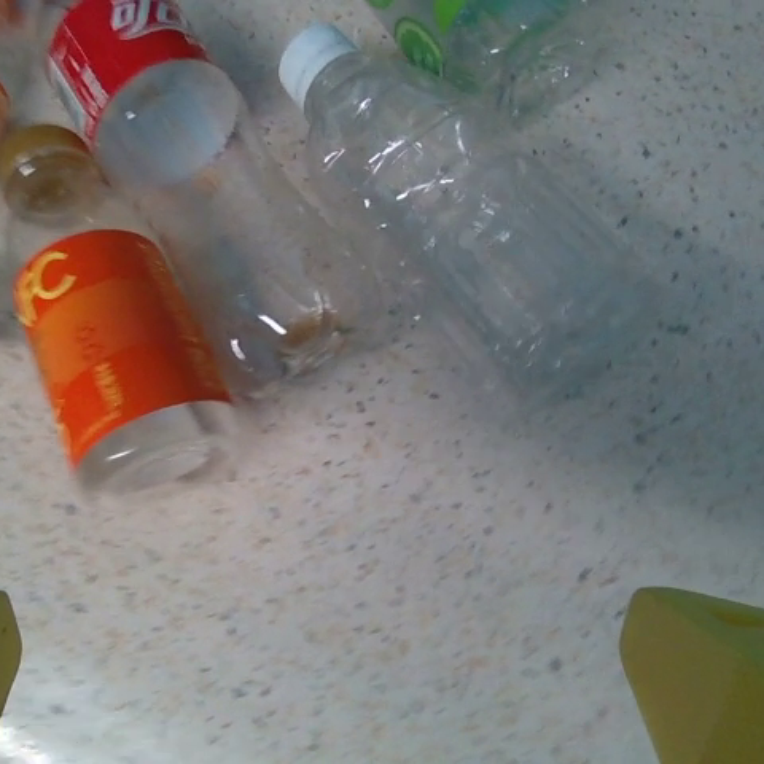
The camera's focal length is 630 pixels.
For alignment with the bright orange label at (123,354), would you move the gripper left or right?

Easy: left.

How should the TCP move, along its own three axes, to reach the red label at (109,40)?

The hand-frame displacement from the fingertips to the red label at (109,40) is 7.4 cm left, 8.6 cm up and 18.8 cm forward.

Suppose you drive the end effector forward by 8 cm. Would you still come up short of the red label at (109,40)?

Yep

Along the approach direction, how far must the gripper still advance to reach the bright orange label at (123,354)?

Around 11.0 cm forward.

